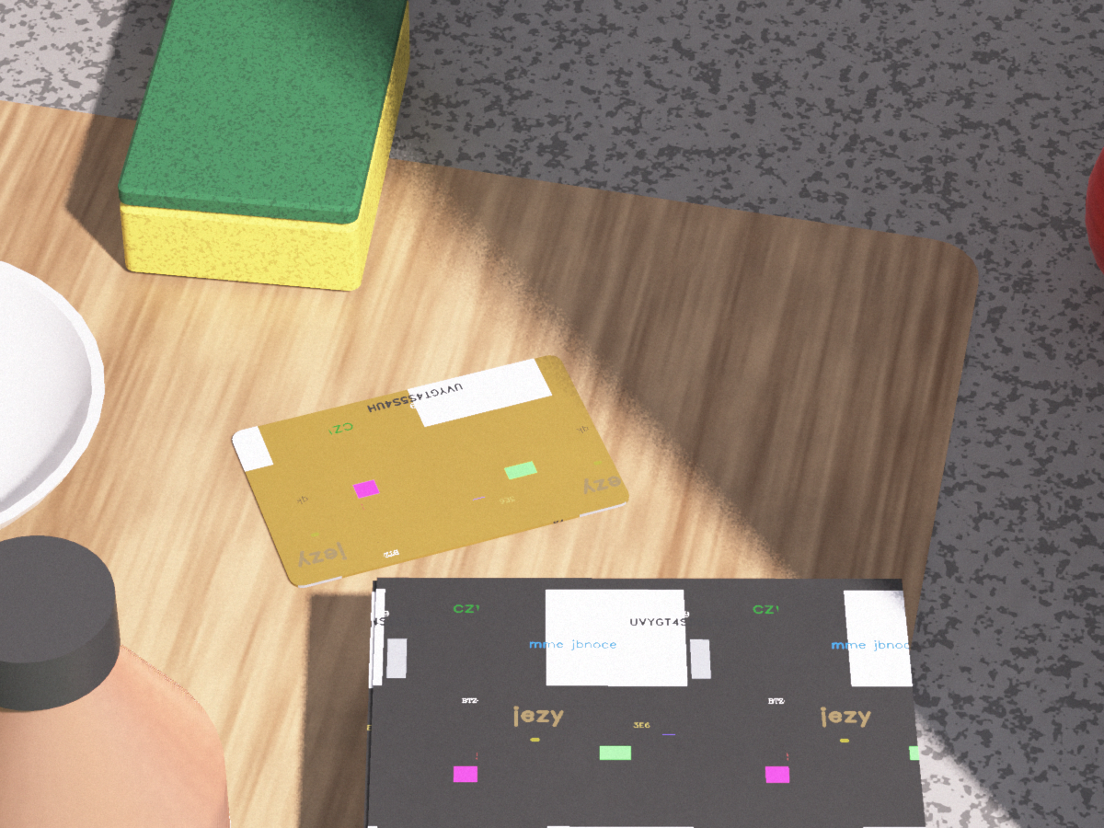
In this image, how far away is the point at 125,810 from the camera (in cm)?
67.0

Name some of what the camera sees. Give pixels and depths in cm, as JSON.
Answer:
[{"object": "card", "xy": [428, 470], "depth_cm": 90.8}]

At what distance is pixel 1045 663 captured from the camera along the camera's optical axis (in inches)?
34.20

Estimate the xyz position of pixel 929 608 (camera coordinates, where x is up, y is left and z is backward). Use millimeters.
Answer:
(-46, -89, -880)

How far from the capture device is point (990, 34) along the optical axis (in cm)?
102.8

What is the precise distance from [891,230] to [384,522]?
0.549ft

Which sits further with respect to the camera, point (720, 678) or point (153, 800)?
point (720, 678)

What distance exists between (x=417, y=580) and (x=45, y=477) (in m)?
0.102

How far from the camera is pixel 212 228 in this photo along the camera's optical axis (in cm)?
94.0

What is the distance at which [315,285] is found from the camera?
0.950m

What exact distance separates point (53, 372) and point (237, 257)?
61mm

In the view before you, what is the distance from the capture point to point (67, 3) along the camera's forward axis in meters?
1.033

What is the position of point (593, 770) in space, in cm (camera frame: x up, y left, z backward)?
(-7.7, -0.9, -80.6)

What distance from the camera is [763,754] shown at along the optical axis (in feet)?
2.656

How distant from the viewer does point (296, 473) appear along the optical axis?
2.974 feet

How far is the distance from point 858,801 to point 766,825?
0.021 m

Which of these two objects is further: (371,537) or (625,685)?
(371,537)

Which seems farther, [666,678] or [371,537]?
[371,537]
